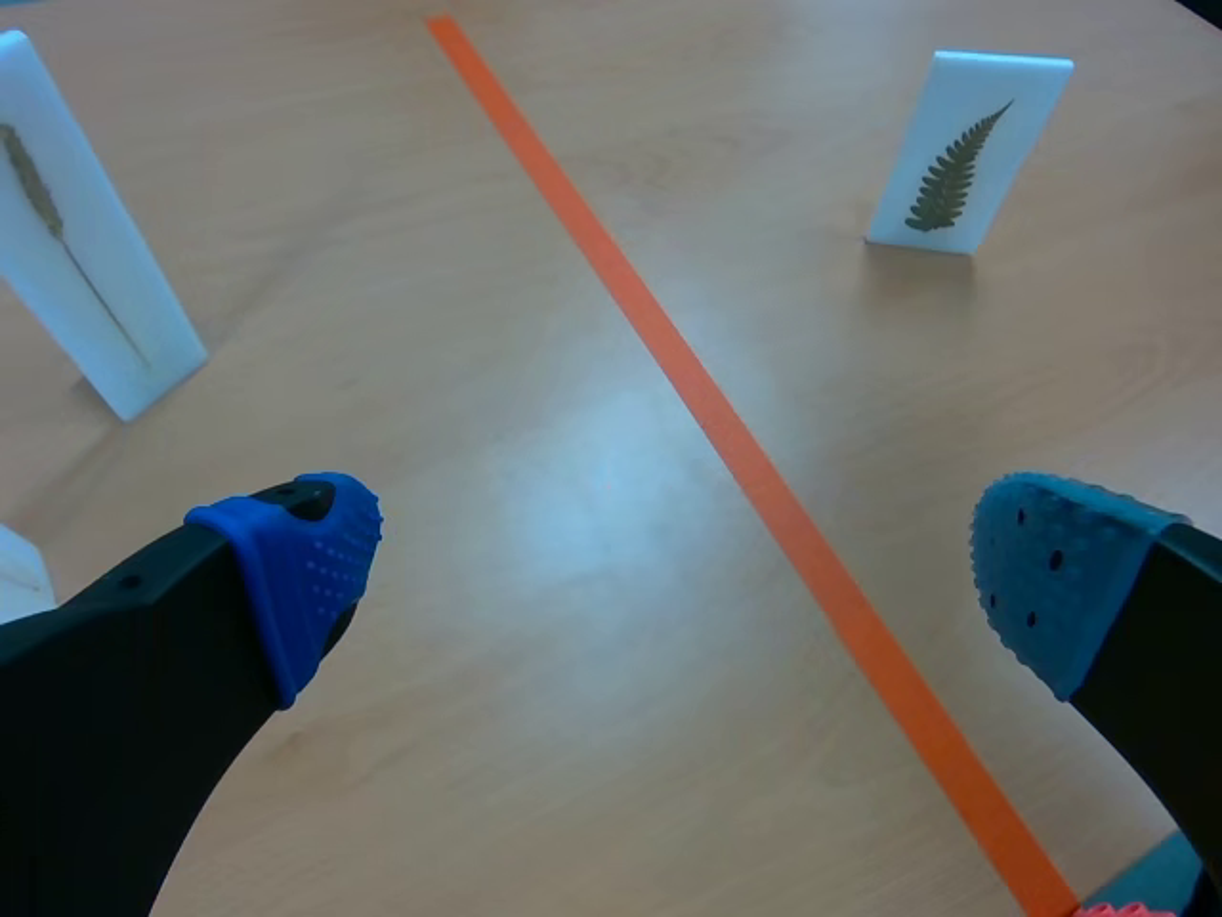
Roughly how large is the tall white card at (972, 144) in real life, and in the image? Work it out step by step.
Actual size ≈ 10.3 cm
Endpoints: (933, 248), (1006, 55)
Apparent size = √((1006 − 933)² + (248 − 55)²) = 206 px
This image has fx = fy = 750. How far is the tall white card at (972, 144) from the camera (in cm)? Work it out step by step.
Depth = focal length × actual size ÷ apparent size = 750 × 10.3 ÷ 206 = 37.5 cm
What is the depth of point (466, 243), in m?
0.392
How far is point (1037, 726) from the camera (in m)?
0.291
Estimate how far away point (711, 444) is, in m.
0.343
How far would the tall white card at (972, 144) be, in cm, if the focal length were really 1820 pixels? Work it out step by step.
Depth = focal length × actual size ÷ apparent size = 1820 × 10.3 ÷ 206 = 91.0 cm
